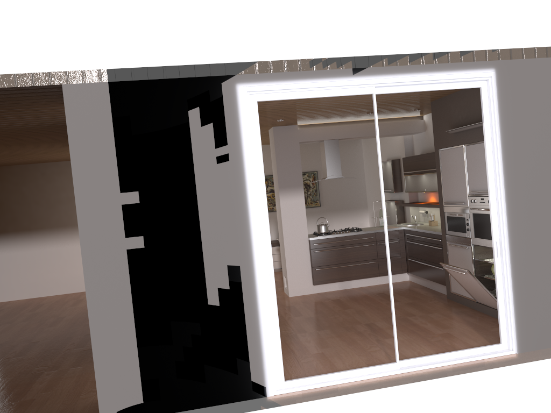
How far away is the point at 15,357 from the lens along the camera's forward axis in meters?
5.81

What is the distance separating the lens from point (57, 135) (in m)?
6.24

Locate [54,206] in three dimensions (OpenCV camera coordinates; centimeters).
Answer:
(-450, -1, 969)

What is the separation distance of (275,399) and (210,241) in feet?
4.76

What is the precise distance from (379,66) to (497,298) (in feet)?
7.86

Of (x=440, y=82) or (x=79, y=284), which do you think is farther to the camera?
(x=79, y=284)

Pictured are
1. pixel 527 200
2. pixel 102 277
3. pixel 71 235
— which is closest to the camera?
pixel 102 277

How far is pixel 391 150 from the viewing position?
891 centimetres

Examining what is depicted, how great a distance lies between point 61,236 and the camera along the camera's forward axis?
973 centimetres

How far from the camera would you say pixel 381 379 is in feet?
13.7

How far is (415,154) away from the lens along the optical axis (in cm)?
834

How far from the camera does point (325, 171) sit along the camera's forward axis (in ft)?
25.6

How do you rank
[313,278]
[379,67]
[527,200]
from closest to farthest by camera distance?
[379,67] < [527,200] < [313,278]

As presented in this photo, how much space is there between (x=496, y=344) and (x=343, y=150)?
680 cm

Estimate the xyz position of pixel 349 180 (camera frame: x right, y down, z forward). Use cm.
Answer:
(167, -58, 1077)

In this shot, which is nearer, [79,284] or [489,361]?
[489,361]

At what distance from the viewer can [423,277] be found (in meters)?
7.30

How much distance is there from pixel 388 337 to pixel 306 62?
3.05 meters

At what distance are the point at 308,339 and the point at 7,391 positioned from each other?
3112 millimetres

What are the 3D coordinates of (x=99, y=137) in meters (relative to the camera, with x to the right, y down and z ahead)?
(-1.38, -0.54, 3.74)

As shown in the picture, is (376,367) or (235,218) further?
(376,367)

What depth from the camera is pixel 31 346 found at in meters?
6.23

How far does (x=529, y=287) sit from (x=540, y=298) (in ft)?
0.51
